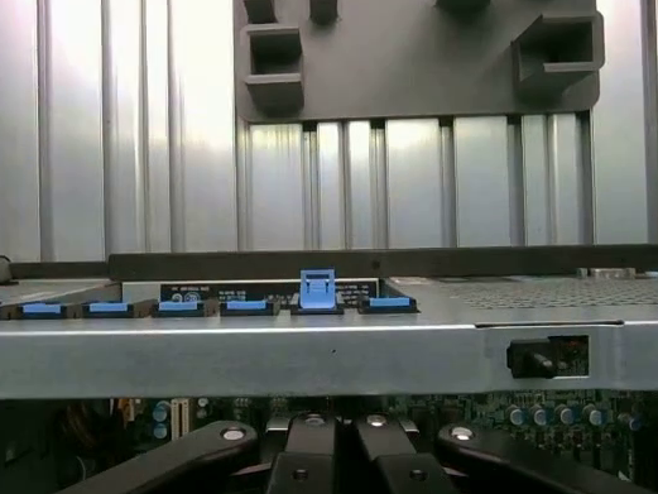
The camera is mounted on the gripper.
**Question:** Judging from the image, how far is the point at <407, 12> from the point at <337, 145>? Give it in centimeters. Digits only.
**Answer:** 8.7

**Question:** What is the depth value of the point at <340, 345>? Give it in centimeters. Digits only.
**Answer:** 12.1

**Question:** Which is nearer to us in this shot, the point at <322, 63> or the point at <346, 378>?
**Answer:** point at <346, 378>

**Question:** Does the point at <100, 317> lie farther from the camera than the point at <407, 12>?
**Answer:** No

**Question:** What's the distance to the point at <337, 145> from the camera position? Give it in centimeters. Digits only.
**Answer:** 28.9

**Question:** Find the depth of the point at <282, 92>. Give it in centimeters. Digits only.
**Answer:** 26.1

